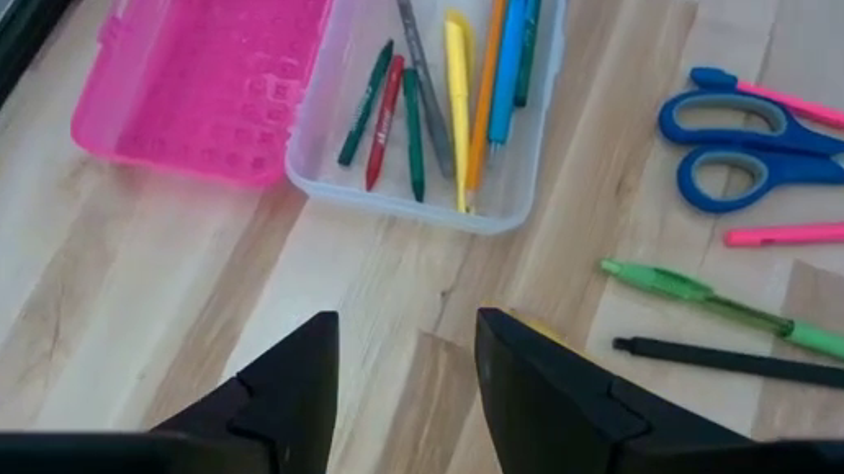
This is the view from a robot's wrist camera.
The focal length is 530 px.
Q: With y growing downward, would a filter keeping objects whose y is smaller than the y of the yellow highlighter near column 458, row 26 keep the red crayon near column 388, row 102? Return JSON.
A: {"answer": "no"}
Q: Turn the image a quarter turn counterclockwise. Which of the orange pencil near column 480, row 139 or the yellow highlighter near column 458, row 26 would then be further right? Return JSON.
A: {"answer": "the orange pencil"}
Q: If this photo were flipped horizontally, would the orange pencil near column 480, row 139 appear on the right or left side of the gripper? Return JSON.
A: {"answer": "left"}
